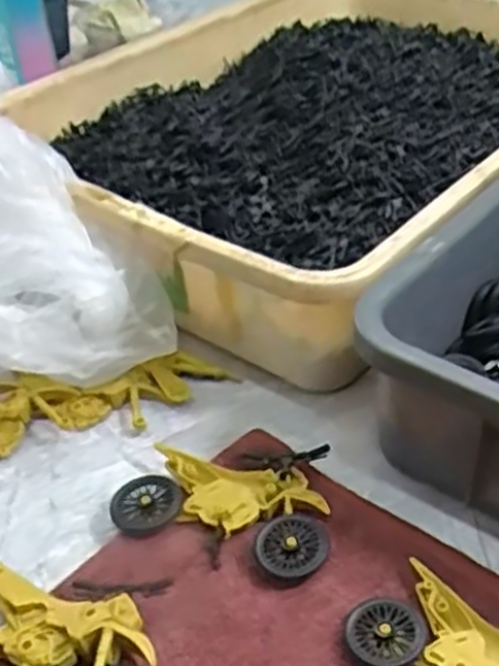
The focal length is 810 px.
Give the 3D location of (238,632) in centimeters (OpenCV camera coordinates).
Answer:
(-0.6, 14.3, 37.4)

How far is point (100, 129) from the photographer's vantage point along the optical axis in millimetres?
694

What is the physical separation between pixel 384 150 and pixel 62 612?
0.42 m

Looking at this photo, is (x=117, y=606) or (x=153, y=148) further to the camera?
(x=153, y=148)

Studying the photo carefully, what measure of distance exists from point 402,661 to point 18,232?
32.1 cm

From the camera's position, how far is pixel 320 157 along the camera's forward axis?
2.112ft

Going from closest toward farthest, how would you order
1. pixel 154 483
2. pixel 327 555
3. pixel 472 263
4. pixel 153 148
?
1. pixel 327 555
2. pixel 154 483
3. pixel 472 263
4. pixel 153 148

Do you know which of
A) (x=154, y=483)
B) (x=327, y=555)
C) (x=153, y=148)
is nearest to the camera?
(x=327, y=555)

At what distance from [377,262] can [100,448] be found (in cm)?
19.8

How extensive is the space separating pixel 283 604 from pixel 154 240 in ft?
0.78

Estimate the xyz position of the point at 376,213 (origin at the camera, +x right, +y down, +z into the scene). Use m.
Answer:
(0.092, -0.085, 0.587)

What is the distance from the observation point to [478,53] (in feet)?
2.63

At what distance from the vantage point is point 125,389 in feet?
1.69

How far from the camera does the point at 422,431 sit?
0.43 m

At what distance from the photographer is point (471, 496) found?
422 mm

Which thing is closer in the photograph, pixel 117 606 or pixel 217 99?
pixel 117 606

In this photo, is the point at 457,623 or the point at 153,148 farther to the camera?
the point at 153,148

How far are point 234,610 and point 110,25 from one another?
2.334ft

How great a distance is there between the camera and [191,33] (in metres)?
0.77

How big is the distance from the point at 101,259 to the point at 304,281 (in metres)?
0.12

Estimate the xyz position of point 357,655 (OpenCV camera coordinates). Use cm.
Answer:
(4.9, 14.8, 35.5)

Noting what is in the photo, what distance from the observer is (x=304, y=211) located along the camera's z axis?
0.60 metres

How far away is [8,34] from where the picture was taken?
75.3cm
